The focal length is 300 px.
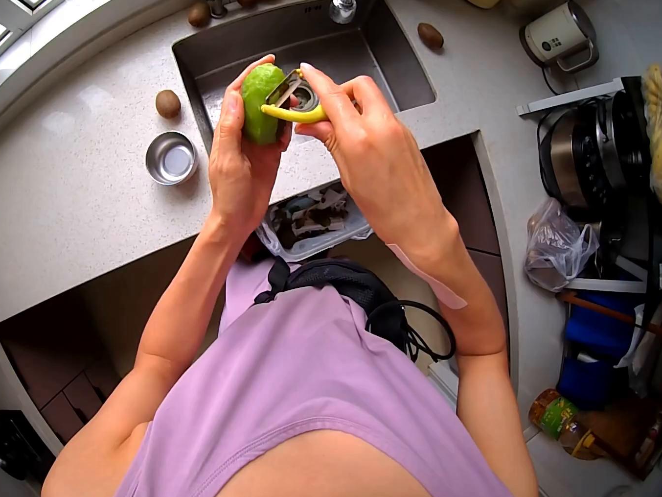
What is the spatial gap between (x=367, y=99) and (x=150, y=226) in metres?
0.545

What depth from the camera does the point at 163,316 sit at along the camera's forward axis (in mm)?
292

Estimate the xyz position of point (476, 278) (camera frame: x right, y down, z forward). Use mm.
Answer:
(135, 29, 256)

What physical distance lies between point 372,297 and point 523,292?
57.9 centimetres

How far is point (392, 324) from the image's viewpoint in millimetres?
449

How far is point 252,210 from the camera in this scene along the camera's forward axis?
0.870 ft

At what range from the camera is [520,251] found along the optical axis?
726 millimetres

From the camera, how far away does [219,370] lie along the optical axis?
0.256 m

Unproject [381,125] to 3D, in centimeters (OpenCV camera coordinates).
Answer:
(3.4, -7.8, 18.0)

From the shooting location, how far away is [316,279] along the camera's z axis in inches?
19.14

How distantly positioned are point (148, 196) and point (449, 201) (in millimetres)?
875

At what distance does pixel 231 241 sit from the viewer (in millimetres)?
267

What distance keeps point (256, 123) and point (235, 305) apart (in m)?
0.358

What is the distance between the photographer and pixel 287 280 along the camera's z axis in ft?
1.586

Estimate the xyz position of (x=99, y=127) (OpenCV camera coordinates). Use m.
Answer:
(-0.518, -0.270, 0.489)

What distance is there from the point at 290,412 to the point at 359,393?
0.081 metres

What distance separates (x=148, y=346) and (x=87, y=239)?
0.428 m

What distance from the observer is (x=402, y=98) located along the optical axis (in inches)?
31.85
